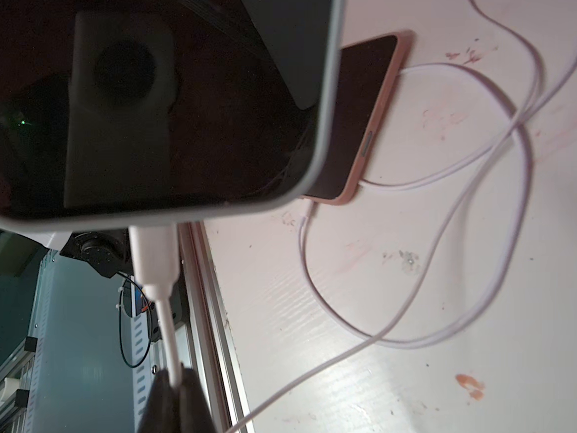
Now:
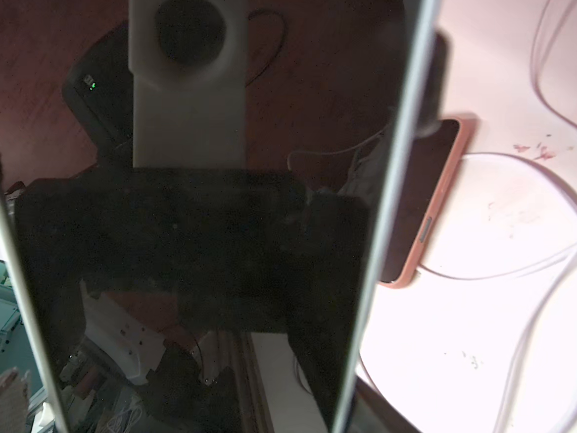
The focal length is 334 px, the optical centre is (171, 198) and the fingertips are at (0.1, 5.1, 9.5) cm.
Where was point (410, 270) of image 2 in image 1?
[352, 185]
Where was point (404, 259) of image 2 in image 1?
[346, 174]
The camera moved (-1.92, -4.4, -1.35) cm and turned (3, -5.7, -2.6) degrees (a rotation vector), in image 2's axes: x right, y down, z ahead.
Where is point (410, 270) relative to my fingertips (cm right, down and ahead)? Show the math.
Match in image 1: (352, 185)
Lens distortion: small, but non-square pixels can throw off triangulation
Depth by eye ≈ 27.2 cm
Right of the camera ≈ 19.6 cm
Down from the camera ≈ 5.5 cm
Offset = (right, down, depth) - fingertips = (19.6, 5.5, 27.2) - (0.1, 5.1, 9.5) = (19.5, 0.4, 17.7) cm
Would closing now pinch that exact spot? no
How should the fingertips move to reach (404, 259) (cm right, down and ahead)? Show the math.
Match in image 1: (346, 174)
Lens distortion: small, but non-square pixels can throw off triangulation
Depth by eye ≈ 27.4 cm
Right of the camera ≈ 19.2 cm
Down from the camera ≈ 4.7 cm
Offset = (right, down, depth) - fingertips = (19.2, 4.7, 27.4) - (0.1, 5.1, 9.5) = (19.1, -0.4, 17.9) cm
Would closing now pinch that exact spot? no
